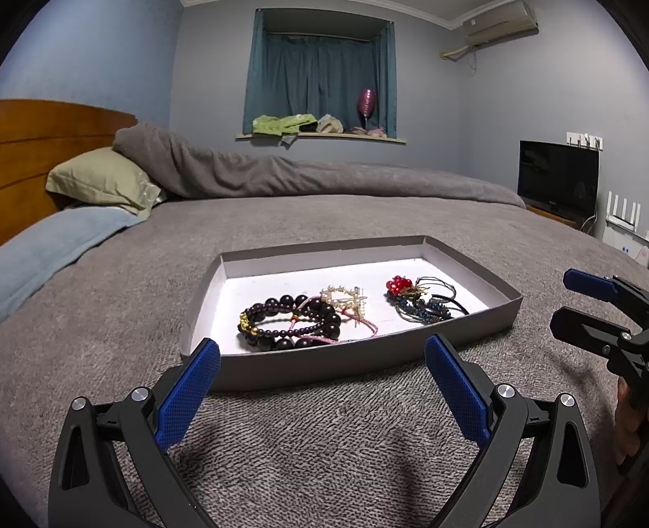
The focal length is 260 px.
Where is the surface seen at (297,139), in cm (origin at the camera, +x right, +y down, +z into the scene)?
(-24.9, -114.2, 213.7)

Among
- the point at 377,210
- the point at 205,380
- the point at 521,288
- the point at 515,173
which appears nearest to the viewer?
the point at 205,380

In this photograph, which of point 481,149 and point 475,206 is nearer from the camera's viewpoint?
point 475,206

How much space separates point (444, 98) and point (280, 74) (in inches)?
72.32

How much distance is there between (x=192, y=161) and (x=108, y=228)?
0.456 m

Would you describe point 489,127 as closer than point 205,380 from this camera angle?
No

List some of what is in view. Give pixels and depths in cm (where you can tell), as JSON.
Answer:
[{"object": "dark beaded bracelet", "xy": [290, 321]}, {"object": "rolled grey duvet", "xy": [324, 176], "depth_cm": 90.0}, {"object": "shallow grey tray", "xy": [473, 321], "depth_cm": 17.4}, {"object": "dark television", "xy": [558, 182]}, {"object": "green pillow", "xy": [104, 180]}, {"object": "bed", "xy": [282, 429], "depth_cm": 12.2}]

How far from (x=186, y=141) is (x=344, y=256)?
883 millimetres

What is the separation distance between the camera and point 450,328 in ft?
0.553

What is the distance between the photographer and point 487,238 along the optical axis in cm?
46.8

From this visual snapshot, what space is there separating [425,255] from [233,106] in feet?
7.511

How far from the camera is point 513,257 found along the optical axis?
360 millimetres

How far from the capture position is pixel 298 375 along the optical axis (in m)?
0.152

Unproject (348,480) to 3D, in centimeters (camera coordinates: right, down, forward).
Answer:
(1.3, 10.9, 9.5)

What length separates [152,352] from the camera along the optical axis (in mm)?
168

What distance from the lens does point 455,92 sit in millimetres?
2091

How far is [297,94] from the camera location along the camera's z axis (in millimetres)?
2452

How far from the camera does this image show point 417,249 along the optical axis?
35.8 cm
